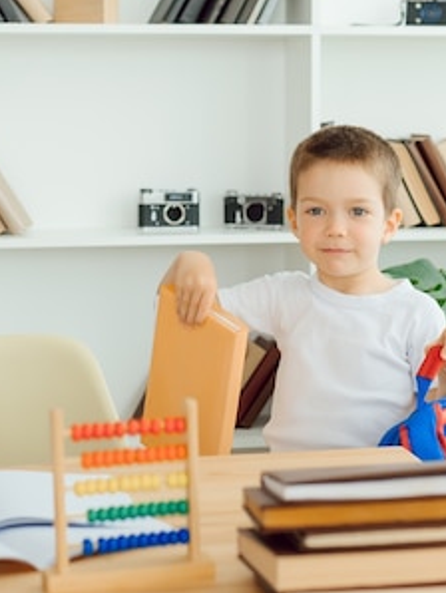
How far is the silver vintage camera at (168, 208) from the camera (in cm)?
345.7
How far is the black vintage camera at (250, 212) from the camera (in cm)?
347.5
